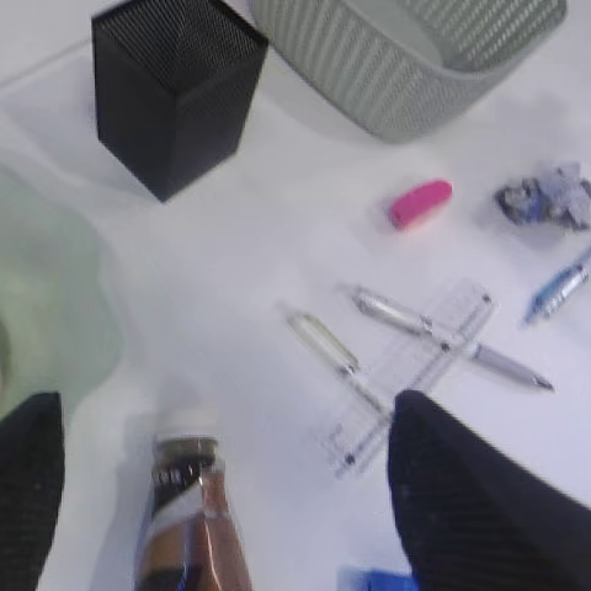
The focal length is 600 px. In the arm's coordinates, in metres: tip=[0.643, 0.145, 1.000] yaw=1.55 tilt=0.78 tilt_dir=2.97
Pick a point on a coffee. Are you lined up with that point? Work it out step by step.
Coffee: at (191, 518)
Spot straight below the gripper: (161, 491)
Offset right in the picture ≈ 0.014 m
Offset up in the picture ≈ -0.013 m
Picture right, in the arm's axes = (cos(yaw), sin(yaw)) = (cos(1.55), sin(1.55)) = (0.021, 1.000)
Picture up, in the arm's axes = (-sin(yaw), cos(yaw)) = (-1.000, 0.021)
Move = offset right * picture right + offset up * picture up = 0.014 * (0.021, 1.000) + (-0.013) * (-1.000, 0.021) = (0.013, 0.014) m
Target = tip + move = (0.643, 0.145) + (0.013, 0.014) = (0.656, 0.159) m
Length of the move = sqrt(0.013^2 + 0.014^2) = 0.019 m
Lined up (within 0.02 m)? 0.019 < 0.02, so yes
